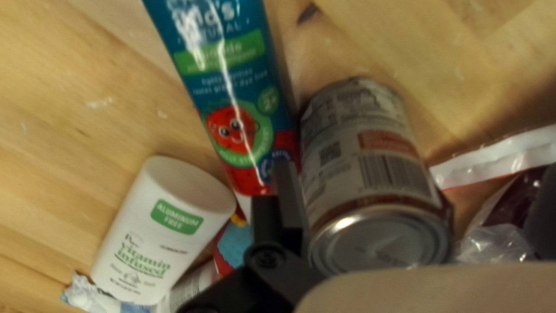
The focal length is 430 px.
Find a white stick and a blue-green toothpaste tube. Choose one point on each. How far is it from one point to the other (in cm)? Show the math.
White stick: pixel (163, 235), depth ≈ 24.0 cm
Blue-green toothpaste tube: pixel (219, 61), depth ≈ 17.2 cm
Offset across the image ≈ 8.6 cm
Depth offset = 24.0 - 17.2 = 6.8 cm
Straight-line distance = sqrt(offset across the image^2 + depth offset^2) = sqrt(8.6^2 + 6.8^2) = 11.0 cm
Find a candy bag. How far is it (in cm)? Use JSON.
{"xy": [536, 147], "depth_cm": 19.4}
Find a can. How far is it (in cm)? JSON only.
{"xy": [372, 145], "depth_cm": 16.8}
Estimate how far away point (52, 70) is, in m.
0.212
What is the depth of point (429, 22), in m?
0.184
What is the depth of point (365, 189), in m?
0.151
